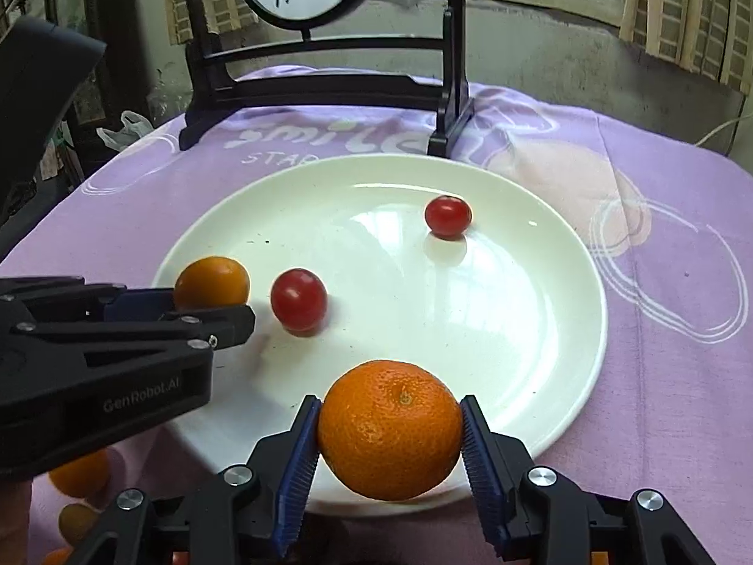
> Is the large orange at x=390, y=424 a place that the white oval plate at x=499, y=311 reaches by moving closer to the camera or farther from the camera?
closer
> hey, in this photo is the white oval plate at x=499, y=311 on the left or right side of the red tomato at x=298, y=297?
right
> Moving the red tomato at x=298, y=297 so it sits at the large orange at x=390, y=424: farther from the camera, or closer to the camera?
closer
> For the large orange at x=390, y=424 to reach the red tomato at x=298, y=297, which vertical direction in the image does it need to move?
up
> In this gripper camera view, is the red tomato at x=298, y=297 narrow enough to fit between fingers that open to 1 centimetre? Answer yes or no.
no
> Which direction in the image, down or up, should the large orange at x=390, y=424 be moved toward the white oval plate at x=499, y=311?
up
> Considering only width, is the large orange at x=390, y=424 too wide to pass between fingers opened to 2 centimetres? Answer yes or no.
yes
